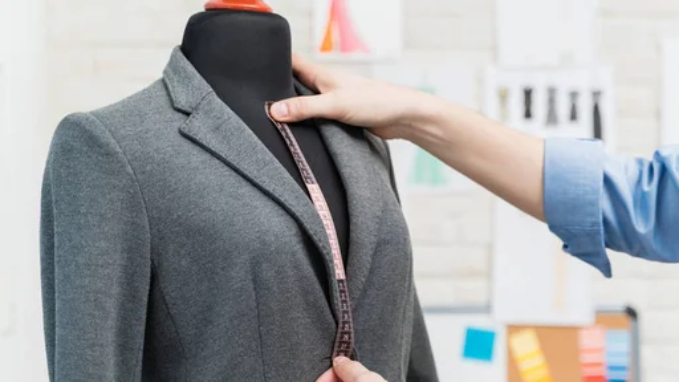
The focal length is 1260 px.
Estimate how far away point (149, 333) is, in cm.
115.1
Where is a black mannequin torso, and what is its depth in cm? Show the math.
Location: (256, 82)
Opposite edges: (208, 11), (346, 255)
Size in pixels = sqrt((346 - 208)^2 + (255 - 11)^2) = 280 px
Physical size: about 26.8 cm
Depth = focal length * physical size / size in pixels = 1260 * 26.8 / 280 = 120.6 cm
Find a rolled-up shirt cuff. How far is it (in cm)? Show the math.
Location: (576, 198)
Opposite edges: (565, 138), (602, 273)
Size in pixels = sqrt((602 - 565)^2 + (273 - 138)^2) = 140 px
Physical size: about 14.7 cm
Depth = focal length * physical size / size in pixels = 1260 * 14.7 / 140 = 132.3 cm
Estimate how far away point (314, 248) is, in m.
1.161
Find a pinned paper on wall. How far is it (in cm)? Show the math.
Location: (414, 157)
Opposite edges: (426, 192), (434, 66)
Size in pixels = sqrt((434 - 426)^2 + (192 - 66)^2) = 126 px
Physical size: about 19.4 cm
Depth = focal length * physical size / size in pixels = 1260 * 19.4 / 126 = 194.0 cm
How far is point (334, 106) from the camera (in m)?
1.227
